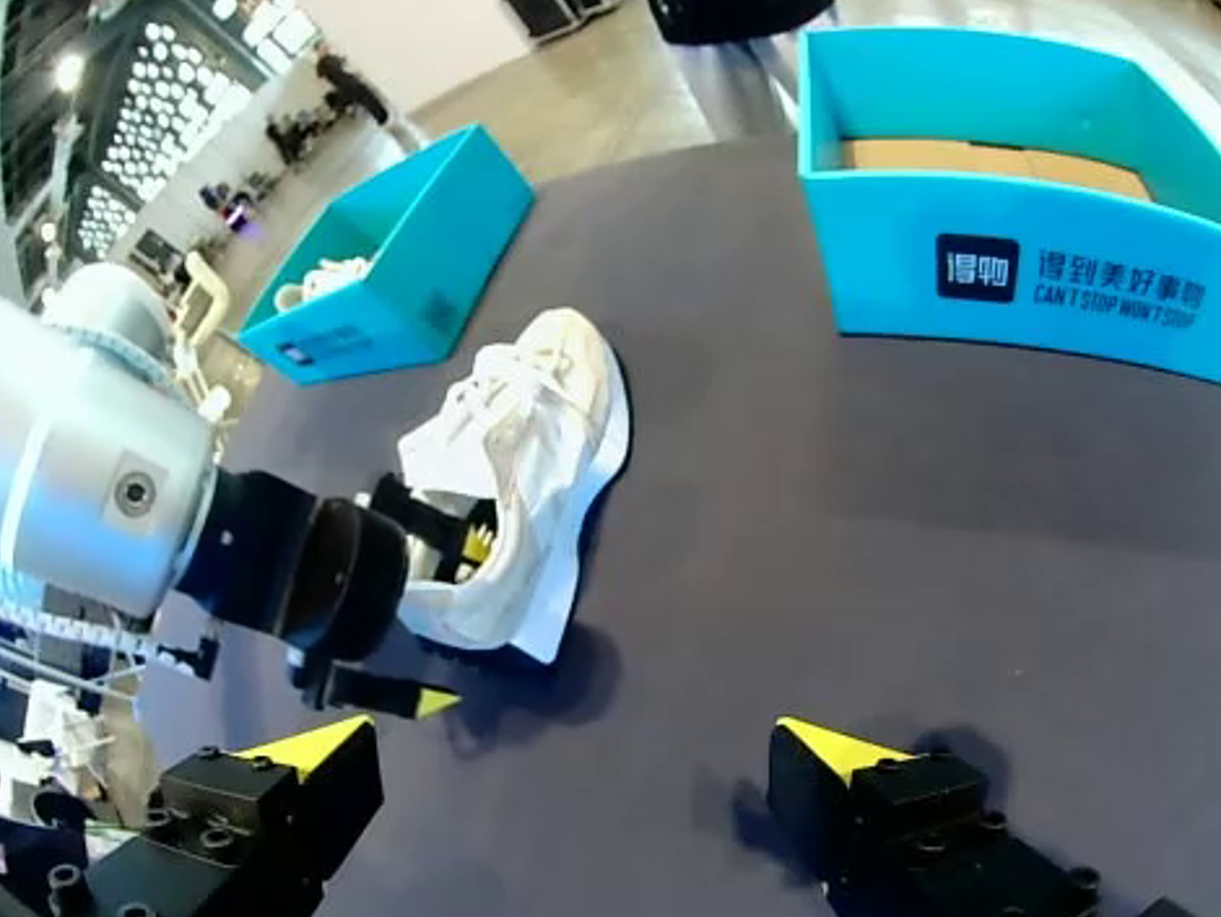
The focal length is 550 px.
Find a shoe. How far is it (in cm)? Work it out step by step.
Location: (531, 435)
Opposite edges: (400, 439), (590, 507)
Size in the image = √((590 - 400)² + (507 - 439)²) = 202 px
Actual size ≈ 13.8 cm
Distance = focal length × actual size / size in the image = 550 × 13.8 / 202 = 37.6 cm
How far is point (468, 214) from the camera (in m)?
0.563
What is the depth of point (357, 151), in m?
4.323
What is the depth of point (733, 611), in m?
0.322
